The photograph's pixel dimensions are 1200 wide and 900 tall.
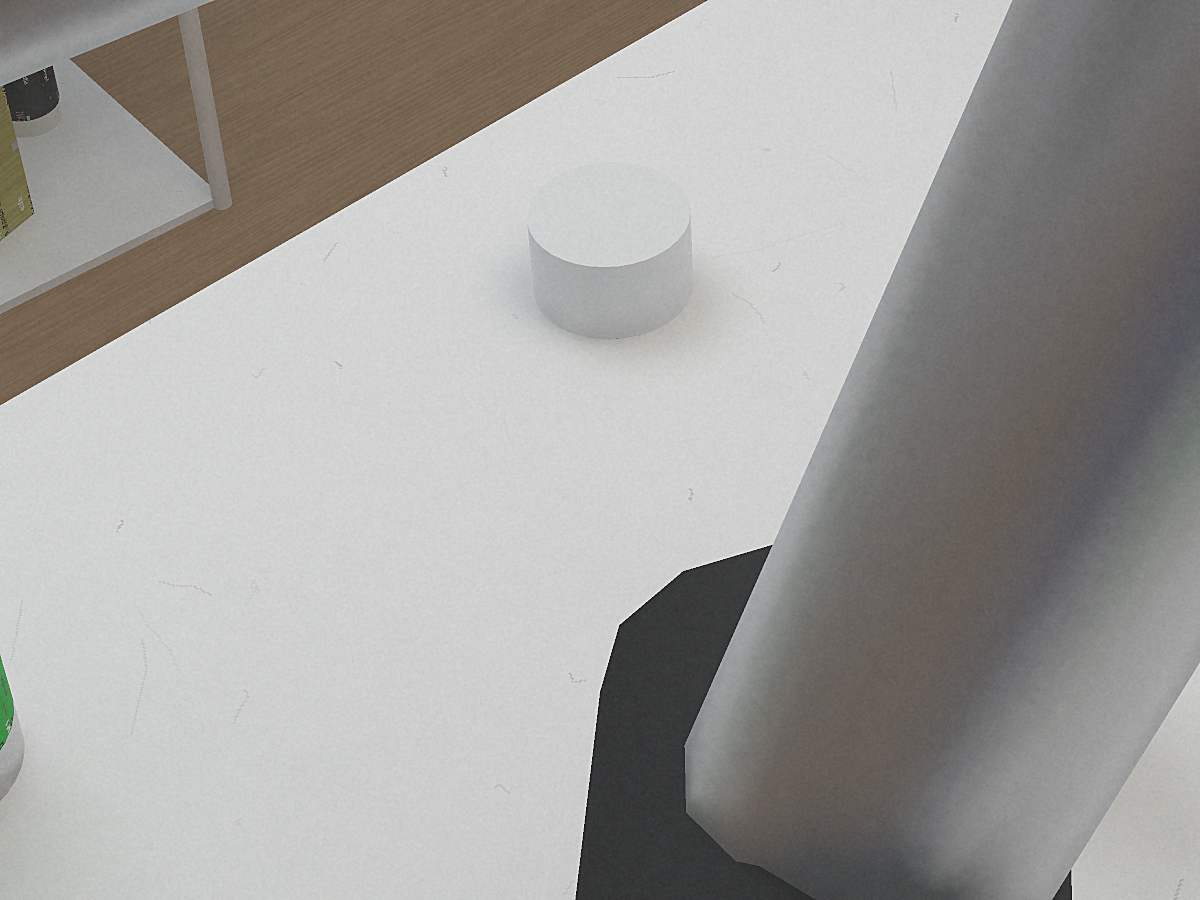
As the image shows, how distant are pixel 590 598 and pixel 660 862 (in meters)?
0.26

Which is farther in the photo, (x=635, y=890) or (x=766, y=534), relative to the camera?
(x=766, y=534)

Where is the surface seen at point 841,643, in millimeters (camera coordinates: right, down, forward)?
(40, 32, 479)

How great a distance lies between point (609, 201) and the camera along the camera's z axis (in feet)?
2.83

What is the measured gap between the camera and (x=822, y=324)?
86.0 cm

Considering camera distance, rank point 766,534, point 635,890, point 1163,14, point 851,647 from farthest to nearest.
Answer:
point 766,534 > point 635,890 > point 851,647 > point 1163,14

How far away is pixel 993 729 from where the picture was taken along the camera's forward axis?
473mm

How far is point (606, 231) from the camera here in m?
0.85

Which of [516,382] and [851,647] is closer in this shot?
[851,647]

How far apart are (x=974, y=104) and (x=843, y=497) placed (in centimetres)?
7.2

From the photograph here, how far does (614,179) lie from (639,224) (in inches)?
0.89

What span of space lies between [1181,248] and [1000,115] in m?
0.04

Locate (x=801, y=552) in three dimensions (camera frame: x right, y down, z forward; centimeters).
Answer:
(3.4, 1.7, 48.7)

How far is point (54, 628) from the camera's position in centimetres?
78.8

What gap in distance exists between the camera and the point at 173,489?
0.82 m

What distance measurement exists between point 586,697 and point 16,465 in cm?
19.0

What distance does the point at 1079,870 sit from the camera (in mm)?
712

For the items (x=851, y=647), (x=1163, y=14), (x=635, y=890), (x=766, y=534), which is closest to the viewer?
(x=1163, y=14)

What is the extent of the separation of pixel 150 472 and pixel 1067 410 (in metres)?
0.45

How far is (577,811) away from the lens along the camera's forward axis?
0.73 m

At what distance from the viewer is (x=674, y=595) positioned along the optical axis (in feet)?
1.91

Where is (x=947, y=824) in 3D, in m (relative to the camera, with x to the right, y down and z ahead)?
(0.059, 0.063, 0.491)

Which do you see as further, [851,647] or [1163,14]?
[851,647]
